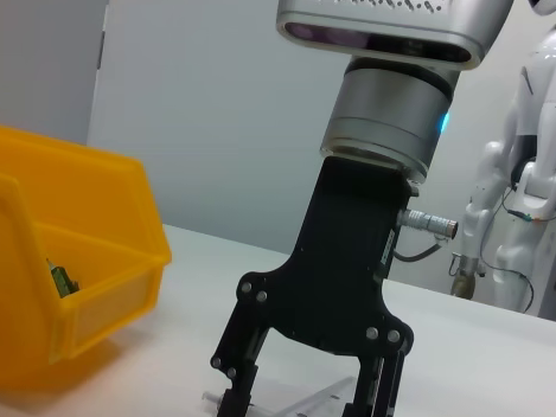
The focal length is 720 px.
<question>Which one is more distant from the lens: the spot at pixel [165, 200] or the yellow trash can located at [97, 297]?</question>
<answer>The spot at pixel [165, 200].</answer>
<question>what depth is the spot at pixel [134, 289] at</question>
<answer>Approximately 44.7 cm.</answer>
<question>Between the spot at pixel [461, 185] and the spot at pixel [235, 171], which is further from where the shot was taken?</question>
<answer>The spot at pixel [461, 185].</answer>
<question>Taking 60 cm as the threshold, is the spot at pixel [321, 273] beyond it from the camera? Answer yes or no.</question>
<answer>No.</answer>
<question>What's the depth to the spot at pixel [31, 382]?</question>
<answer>Approximately 40.4 cm.</answer>
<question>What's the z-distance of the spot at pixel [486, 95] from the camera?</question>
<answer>Approximately 258.5 cm.</answer>
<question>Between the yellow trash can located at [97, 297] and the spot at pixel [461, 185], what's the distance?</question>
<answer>Approximately 237.0 cm.</answer>
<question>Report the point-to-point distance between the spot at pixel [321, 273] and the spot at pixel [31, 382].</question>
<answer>Approximately 19.1 cm.</answer>
